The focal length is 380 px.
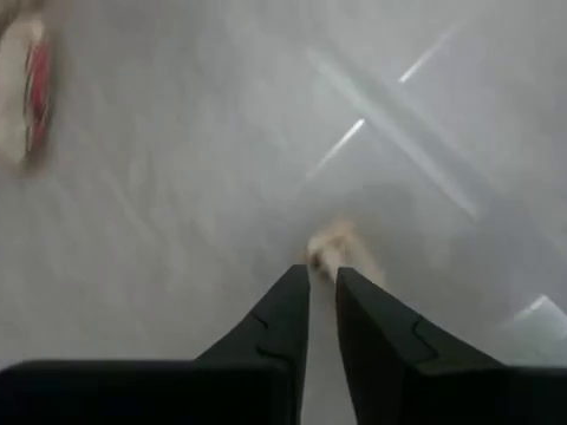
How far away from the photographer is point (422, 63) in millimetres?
163

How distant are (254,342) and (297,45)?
0.149m

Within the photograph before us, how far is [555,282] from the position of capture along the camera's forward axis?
152 mm

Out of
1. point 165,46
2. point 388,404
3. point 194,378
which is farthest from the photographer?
point 165,46

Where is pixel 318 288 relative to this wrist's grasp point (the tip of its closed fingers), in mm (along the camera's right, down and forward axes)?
(4, 15, 62)

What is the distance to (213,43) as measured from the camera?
0.184 metres

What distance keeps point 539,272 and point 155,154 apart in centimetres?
17.9

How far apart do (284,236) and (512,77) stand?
0.382ft

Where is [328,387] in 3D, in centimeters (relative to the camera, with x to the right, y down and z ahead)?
(2.0, 7.8, 17.0)

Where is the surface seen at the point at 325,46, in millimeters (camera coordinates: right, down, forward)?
(19, -75, 172)

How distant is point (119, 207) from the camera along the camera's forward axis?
0.637 ft

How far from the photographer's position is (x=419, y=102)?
163 millimetres

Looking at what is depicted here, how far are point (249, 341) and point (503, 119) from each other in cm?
14.6

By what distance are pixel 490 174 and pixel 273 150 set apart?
0.306ft

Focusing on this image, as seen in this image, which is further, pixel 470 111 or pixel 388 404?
pixel 470 111

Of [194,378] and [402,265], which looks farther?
[402,265]

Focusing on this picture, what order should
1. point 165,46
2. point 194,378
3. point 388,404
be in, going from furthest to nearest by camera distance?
point 165,46 → point 388,404 → point 194,378

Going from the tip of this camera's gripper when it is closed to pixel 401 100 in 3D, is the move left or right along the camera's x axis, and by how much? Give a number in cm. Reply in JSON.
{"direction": "right", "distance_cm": 3.9}

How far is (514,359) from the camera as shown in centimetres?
15.5

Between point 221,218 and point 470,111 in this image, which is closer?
point 470,111

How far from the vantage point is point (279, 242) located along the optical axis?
176 mm

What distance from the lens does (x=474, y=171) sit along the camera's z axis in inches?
6.24

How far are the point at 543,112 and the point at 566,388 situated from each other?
0.153 m

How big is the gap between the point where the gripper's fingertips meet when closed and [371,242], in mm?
64

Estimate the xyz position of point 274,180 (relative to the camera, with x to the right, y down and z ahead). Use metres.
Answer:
(-0.004, -0.015, 0.177)

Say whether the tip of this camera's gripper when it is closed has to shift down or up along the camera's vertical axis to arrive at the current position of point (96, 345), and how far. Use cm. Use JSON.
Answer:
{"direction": "down", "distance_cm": 4.9}

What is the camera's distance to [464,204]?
15.9cm
